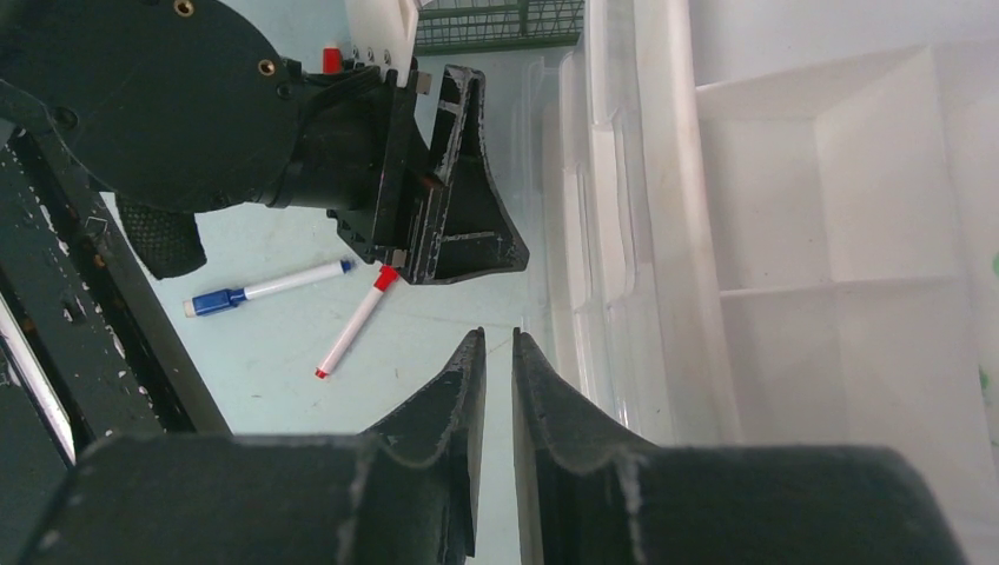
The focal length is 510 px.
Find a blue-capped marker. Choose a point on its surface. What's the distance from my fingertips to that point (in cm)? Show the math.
Where the fingertips would meet: at (498, 340), depth ≈ 14.9 cm
Blue-capped marker: at (219, 300), depth ≈ 33.8 cm
Ahead = object depth - fingertip depth = 33.8 - 14.9 = 18.9 cm
Right of the fingertips ≈ -18.8 cm
Down from the fingertips ≈ -0.5 cm
Straight-line distance = √(ahead² + right² + down²) = √(18.9² + (-18.8)² + (-0.5)²) = 26.7 cm
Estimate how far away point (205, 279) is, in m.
0.35
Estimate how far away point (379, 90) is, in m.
0.23
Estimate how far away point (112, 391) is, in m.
0.33
